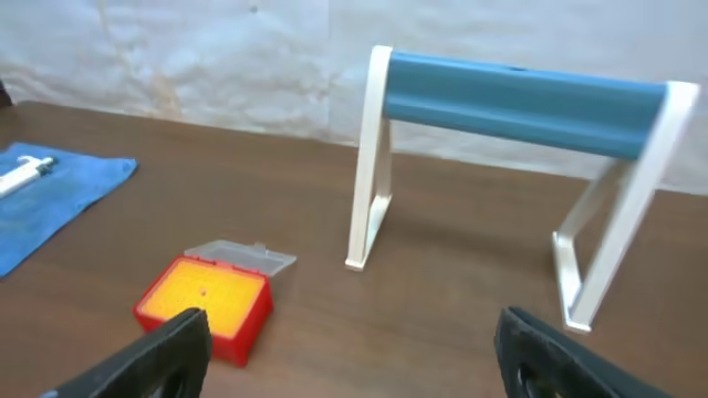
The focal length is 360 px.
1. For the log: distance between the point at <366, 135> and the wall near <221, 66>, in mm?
It comes to 459 millimeters.
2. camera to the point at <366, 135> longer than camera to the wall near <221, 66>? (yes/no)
No
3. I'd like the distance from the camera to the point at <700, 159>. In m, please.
Around 0.619 meters.
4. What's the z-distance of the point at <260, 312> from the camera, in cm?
The camera is 41.4 centimeters from the point at <260, 312>.
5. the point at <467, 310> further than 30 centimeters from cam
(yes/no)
Yes
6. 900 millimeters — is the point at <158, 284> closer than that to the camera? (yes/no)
Yes
